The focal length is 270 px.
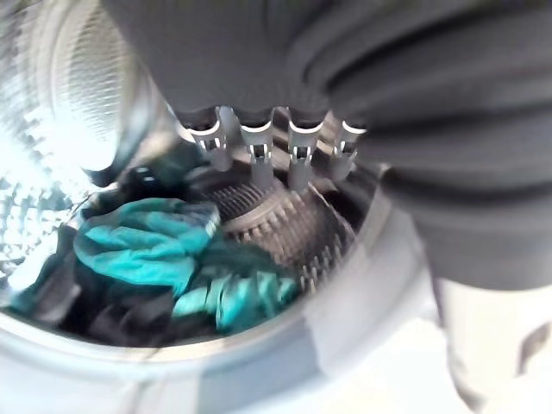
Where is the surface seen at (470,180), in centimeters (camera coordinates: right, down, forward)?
(4.5, -1.0, 6.5)

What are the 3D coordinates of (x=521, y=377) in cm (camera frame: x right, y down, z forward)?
(10.2, 6.6, 11.3)

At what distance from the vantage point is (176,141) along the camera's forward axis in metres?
0.149

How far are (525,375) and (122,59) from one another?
0.725ft

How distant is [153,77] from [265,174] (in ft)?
0.222

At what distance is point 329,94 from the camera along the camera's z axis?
0.068 m

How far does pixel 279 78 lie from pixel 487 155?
0.170 ft

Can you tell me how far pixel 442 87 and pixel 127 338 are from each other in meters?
0.127

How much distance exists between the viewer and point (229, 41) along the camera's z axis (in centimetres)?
6.1

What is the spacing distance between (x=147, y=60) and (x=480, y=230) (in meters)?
0.088

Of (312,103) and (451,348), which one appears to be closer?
(312,103)

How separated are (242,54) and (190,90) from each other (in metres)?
0.020

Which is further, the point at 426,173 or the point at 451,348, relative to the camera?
the point at 451,348

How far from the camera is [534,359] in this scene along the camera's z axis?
110 mm

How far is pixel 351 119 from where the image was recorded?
73 millimetres

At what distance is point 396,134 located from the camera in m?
0.064

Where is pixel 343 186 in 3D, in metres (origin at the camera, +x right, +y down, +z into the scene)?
(0.027, -0.016, 0.119)

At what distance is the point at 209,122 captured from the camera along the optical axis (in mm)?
98

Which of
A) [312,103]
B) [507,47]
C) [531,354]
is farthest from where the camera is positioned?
[531,354]

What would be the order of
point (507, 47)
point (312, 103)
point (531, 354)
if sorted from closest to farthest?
point (507, 47), point (312, 103), point (531, 354)

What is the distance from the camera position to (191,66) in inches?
2.69

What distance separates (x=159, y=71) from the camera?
0.068 m

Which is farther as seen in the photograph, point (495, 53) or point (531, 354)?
point (531, 354)
